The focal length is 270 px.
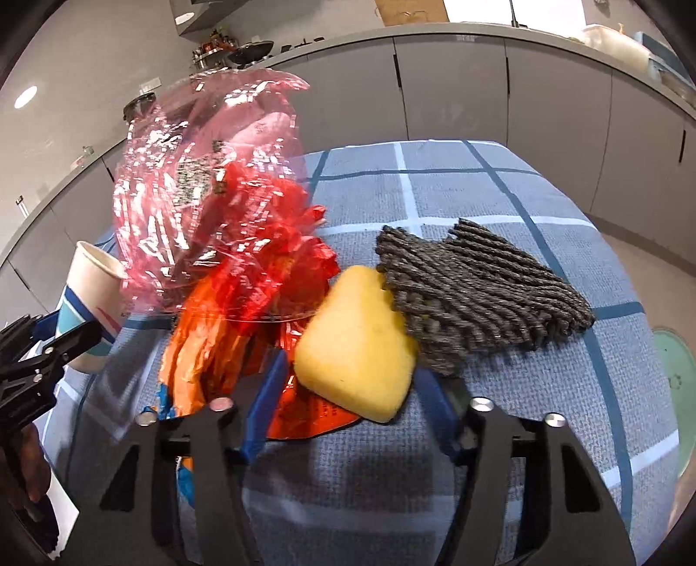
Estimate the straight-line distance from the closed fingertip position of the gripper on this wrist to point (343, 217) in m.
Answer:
0.153

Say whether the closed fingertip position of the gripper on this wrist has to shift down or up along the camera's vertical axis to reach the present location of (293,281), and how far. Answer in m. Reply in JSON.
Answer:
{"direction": "up", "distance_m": 0.039}

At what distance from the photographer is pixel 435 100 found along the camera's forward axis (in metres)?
0.831

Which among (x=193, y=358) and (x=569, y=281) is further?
(x=569, y=281)

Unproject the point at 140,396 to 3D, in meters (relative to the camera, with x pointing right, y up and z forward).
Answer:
(-0.159, -0.084, 0.148)

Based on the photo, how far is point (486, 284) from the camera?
0.120 m

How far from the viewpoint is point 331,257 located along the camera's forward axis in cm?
14.9

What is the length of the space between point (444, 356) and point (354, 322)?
0.040m

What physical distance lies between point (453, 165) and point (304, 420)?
30.6 cm

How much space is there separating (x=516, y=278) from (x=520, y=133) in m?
1.007

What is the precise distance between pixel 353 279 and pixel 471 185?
0.679ft

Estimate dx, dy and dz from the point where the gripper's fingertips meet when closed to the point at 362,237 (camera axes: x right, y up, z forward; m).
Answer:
(0.010, 0.077, 0.090)

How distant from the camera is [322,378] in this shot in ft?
0.338

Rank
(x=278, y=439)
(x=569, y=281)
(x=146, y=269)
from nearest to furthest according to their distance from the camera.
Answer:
(x=146, y=269) < (x=278, y=439) < (x=569, y=281)

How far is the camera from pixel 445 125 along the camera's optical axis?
896 millimetres

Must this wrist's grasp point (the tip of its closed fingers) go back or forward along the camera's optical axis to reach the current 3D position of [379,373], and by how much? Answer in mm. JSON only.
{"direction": "back", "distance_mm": 23}

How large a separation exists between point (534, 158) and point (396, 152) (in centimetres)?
86.1

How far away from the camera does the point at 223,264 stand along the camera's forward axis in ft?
0.348

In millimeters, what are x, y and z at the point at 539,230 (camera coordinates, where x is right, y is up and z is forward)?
(162, 47, 184)

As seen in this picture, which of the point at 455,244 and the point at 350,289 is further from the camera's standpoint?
the point at 455,244

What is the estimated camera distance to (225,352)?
111mm

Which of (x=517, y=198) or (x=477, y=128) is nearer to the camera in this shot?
(x=517, y=198)

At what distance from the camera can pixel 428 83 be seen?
2.586ft

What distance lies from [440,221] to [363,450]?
0.596 ft

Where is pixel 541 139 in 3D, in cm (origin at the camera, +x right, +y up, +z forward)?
(72.6, 55.4, 70.3)

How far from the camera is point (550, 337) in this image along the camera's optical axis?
0.116 m

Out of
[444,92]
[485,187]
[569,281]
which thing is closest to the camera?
[569,281]
